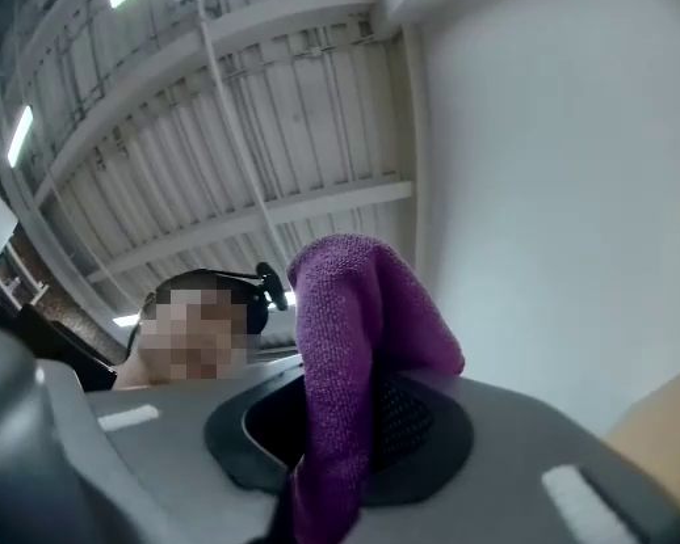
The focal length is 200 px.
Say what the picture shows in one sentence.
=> A low, wide-angle view of a purple cloth draped at a dark opening in a grey surface, with a person with a blurred-out face behind it.
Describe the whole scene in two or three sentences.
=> A purple cloth hangs over a dark opening in a grey surface, seen from a low angle. Behind it is a person whose face is pixelated, wearing something black on their head. Above are a pale ceiling with beams and bright strip lights, and a plain light wall is on the right.
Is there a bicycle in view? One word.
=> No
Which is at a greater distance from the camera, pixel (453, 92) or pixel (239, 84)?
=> pixel (239, 84)
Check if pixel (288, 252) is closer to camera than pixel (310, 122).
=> no
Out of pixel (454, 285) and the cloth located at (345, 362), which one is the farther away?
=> pixel (454, 285)
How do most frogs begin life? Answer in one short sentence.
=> Most frogs hatch from eggs as tadpoles.
